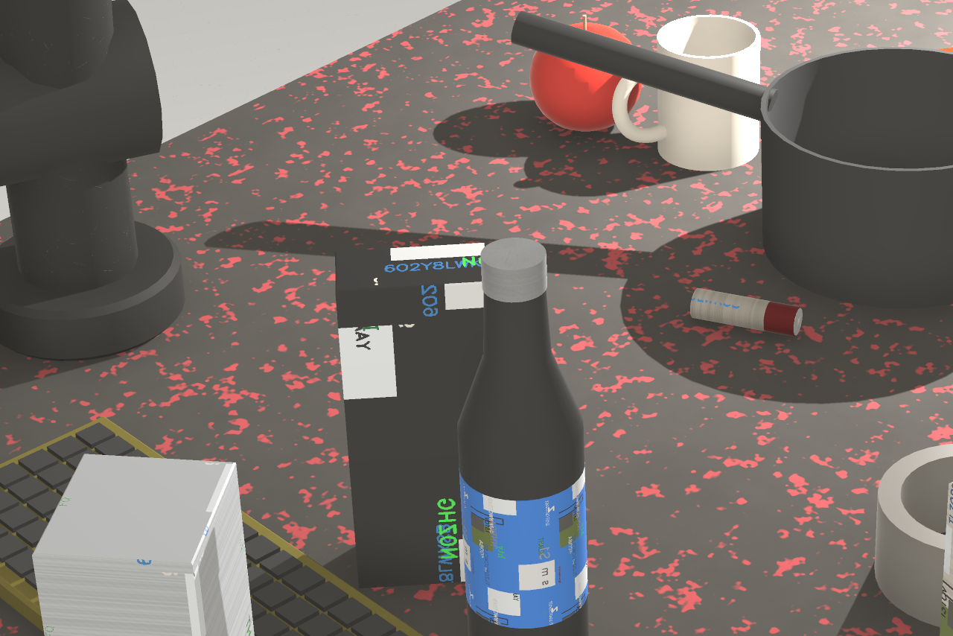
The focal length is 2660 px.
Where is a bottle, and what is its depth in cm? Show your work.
Position in the image: (522, 463)
Edges: (458, 439), (583, 435)
Apparent span = √((583 - 458)² + (439 - 435)²) = 125 px
Real span ≈ 5.9 cm
Distance from the camera = focal length × real span / apparent span = 2660 × 5.9 / 125 = 125.6 cm
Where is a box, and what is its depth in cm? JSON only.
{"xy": [408, 404], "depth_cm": 132.5}
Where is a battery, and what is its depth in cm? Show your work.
Position in the image: (746, 312)
Edges: (691, 302), (801, 322)
Apparent span = √((801 - 691)² + (322 - 302)²) = 112 px
Real span ≈ 6.7 cm
Distance from the camera = focal length × real span / apparent span = 2660 × 6.7 / 112 = 159.1 cm
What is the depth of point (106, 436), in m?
1.49
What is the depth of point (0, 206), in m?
3.73
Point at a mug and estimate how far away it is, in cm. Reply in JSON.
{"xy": [692, 121], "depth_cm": 174.8}
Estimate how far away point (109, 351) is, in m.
1.59
